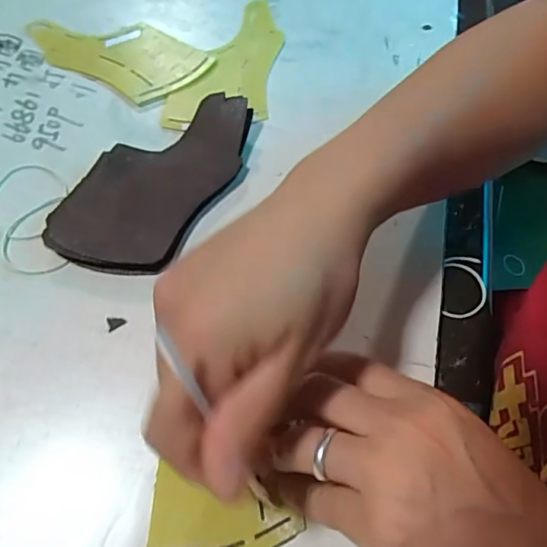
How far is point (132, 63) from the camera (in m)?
0.39
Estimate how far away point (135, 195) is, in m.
0.31
